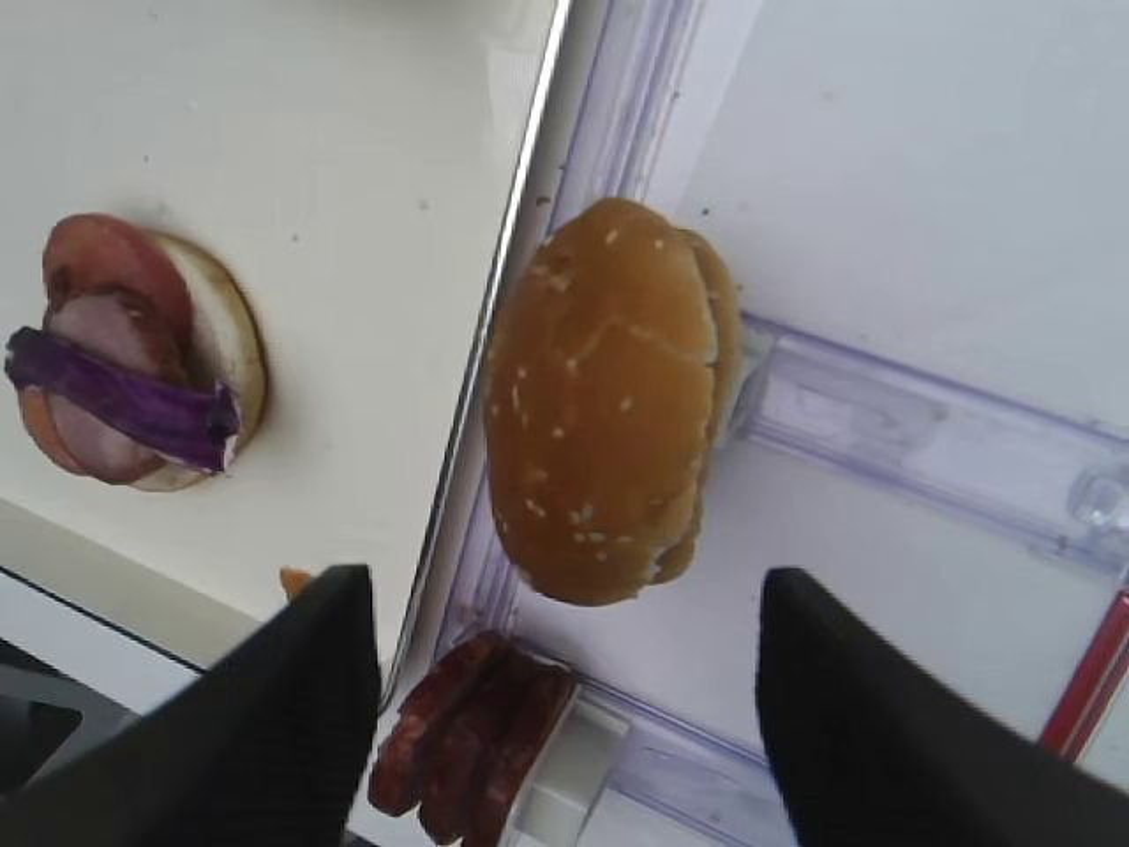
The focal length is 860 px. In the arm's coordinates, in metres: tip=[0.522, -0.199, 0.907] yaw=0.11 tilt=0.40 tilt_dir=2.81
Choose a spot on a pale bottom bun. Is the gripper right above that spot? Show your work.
Pale bottom bun: at (224, 353)
Going straight down, the gripper lands at: (643, 539)
Gap right in the picture ≈ -0.163 m
Gap up in the picture ≈ 0.012 m
Picture right, in the arm's axes = (cos(yaw), sin(yaw)) = (cos(0.11), sin(0.11)) = (0.994, 0.110)
Picture up, in the arm's axes = (-sin(yaw), cos(yaw)) = (-0.110, 0.994)
Move = gap right × picture right + gap up × picture up = -0.163 × (0.994, 0.110) + 0.012 × (-0.110, 0.994) = (-0.163, -0.006) m
Goal = tip + move = (0.522, -0.199) + (-0.163, -0.006) = (0.359, -0.205) m
Length of the move = √((-0.163)² + (-0.006)²) = 0.163 m
Lined up (within 0.02 m)? 0.163 ≥ 0.02, so no
